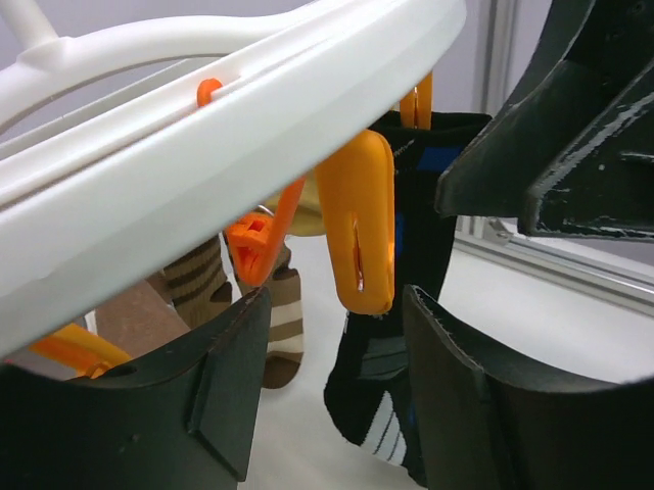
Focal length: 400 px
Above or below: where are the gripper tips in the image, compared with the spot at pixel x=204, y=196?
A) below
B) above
A
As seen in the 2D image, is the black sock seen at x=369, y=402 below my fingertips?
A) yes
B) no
A
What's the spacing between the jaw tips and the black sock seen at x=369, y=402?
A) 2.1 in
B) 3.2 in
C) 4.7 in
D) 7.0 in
D
